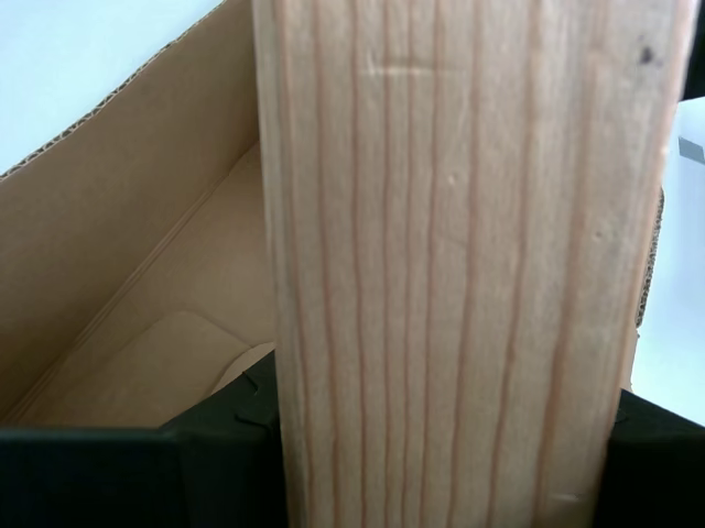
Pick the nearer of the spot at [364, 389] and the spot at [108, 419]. The spot at [364, 389]
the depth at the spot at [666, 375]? 0.274m
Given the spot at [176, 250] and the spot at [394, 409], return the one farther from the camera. The spot at [176, 250]
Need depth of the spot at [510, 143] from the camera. 0.050m
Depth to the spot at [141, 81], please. 0.157m
